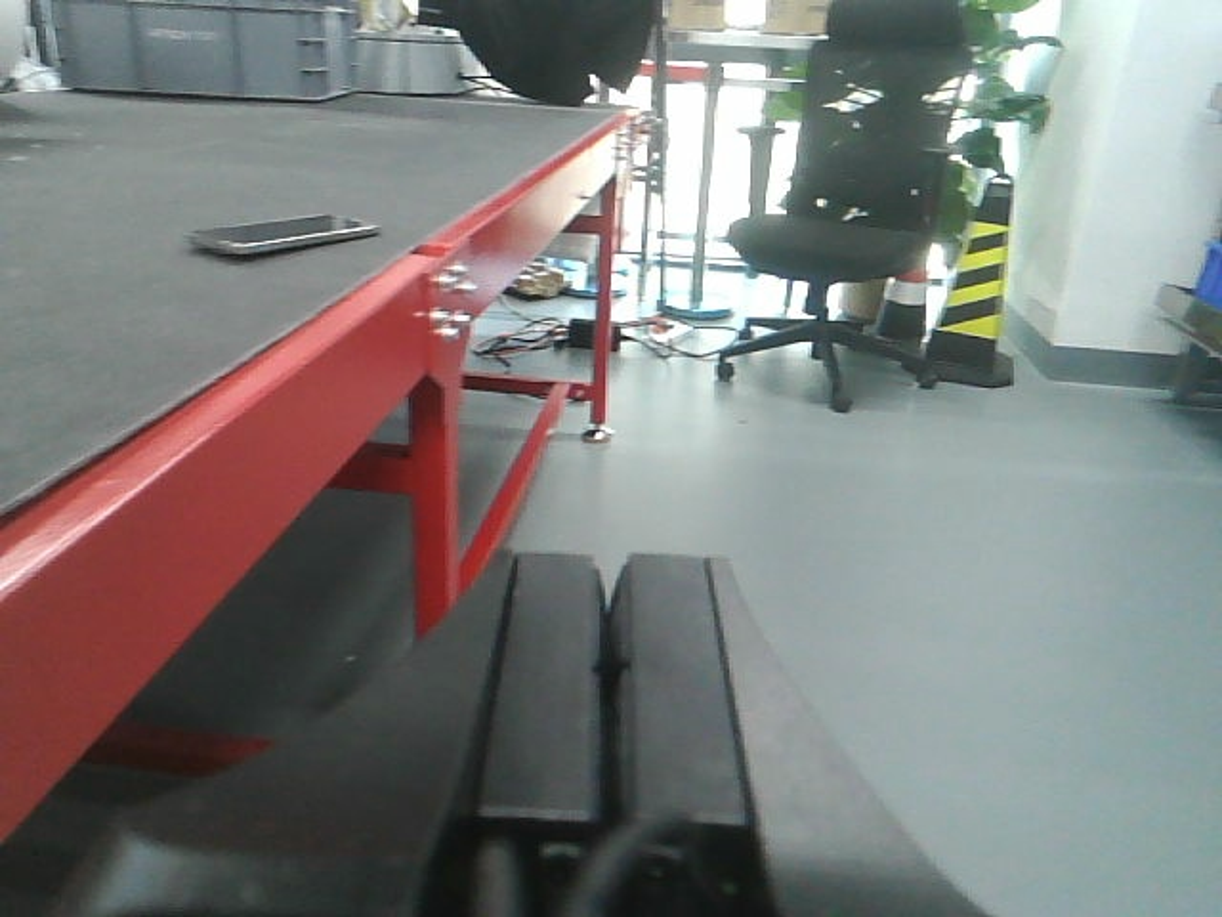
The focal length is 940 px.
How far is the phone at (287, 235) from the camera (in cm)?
84.7
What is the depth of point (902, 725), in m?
1.416
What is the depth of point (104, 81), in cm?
213.4
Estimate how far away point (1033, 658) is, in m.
1.577
